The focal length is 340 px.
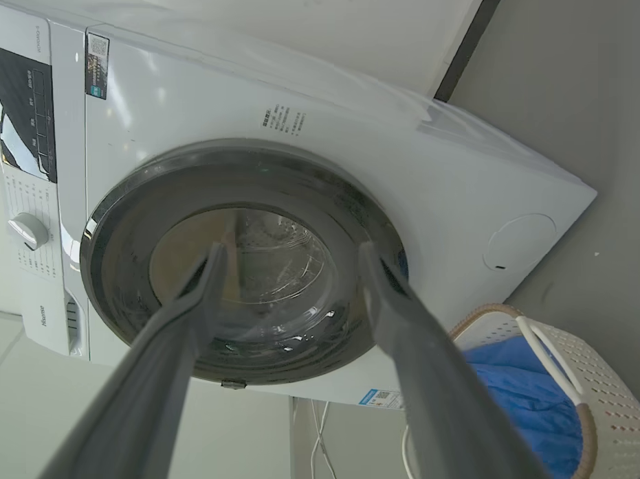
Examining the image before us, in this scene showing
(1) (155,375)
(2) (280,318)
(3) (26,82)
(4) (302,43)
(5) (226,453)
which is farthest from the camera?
(5) (226,453)

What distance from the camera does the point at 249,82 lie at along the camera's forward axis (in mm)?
368

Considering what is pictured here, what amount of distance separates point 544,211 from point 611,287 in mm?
139

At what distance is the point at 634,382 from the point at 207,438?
1.31m

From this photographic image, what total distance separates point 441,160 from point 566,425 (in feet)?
1.22

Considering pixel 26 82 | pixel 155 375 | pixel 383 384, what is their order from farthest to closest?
pixel 383 384 > pixel 26 82 > pixel 155 375

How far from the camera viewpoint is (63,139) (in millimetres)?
385

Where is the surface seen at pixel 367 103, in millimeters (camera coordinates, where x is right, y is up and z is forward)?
(64, 189, 473)

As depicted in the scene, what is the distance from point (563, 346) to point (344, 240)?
29.0cm

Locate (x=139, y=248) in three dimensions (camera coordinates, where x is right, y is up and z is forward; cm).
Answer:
(-25.8, -1.2, 46.1)

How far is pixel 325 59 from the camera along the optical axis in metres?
0.91

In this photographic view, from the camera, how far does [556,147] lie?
0.64m

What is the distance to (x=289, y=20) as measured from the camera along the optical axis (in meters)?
0.84

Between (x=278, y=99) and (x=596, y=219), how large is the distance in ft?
1.68

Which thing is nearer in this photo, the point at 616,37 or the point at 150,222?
the point at 150,222

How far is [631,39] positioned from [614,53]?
0.03m

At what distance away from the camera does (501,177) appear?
0.48 metres

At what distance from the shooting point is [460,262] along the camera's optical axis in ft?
1.85

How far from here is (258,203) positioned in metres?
0.43

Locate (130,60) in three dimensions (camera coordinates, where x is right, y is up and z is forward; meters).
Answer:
(-0.204, 0.194, 0.341)

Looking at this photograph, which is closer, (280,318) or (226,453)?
(280,318)

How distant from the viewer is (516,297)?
2.115ft

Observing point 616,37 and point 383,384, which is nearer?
point 616,37
